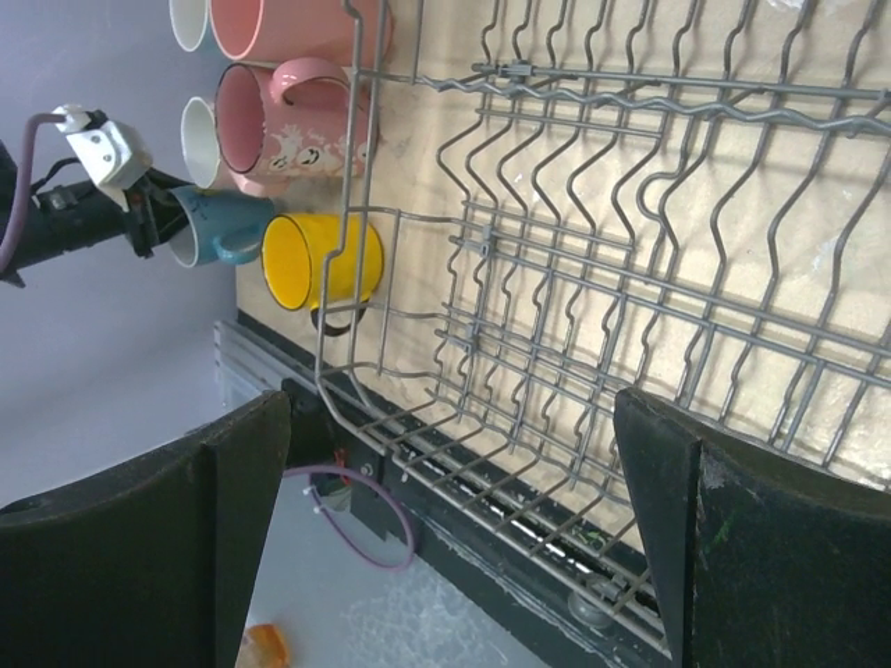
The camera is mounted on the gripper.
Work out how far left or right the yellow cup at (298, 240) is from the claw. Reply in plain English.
The left/right gap between the gripper fingers and the yellow cup at (298, 240) measures 14.3 cm left.
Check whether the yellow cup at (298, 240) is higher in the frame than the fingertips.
Yes.
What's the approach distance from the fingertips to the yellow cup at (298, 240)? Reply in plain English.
Projected onto the approach axis, the distance from the fingertips to the yellow cup at (298, 240) comes to 30.8 cm.
